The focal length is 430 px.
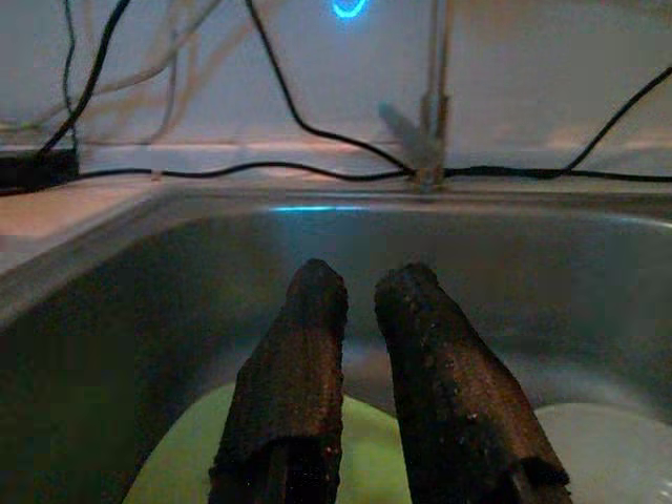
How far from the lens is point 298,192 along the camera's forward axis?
408mm

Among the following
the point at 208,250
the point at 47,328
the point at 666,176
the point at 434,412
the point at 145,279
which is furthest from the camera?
the point at 666,176

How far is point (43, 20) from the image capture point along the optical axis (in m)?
0.420

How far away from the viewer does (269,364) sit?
0.218 ft

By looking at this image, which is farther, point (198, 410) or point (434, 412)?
point (198, 410)

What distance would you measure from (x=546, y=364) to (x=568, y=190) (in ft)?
0.554

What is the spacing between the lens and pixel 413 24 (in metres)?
0.394

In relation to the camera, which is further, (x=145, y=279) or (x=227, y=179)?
(x=227, y=179)

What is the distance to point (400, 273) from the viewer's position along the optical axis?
9.6 cm

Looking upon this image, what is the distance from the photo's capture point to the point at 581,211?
36.2 cm

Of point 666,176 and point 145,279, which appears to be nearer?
point 145,279

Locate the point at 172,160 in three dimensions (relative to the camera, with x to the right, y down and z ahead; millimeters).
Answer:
(-185, -97, 470)

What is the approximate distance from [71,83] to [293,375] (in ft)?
1.666

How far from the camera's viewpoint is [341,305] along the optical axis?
0.089 metres

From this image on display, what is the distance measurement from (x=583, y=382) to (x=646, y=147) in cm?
24.8

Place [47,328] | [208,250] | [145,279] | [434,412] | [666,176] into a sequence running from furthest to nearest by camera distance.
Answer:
[666,176] → [208,250] → [145,279] → [47,328] → [434,412]

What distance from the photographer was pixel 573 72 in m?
0.410

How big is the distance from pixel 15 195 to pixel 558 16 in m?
0.564

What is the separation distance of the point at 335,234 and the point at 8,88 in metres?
0.399

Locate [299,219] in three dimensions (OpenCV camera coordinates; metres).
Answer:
(-0.034, -0.025, 0.387)

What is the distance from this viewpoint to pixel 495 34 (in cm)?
40.3

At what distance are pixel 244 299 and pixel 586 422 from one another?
302mm

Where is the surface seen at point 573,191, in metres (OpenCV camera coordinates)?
(0.227, -0.053, 0.401)
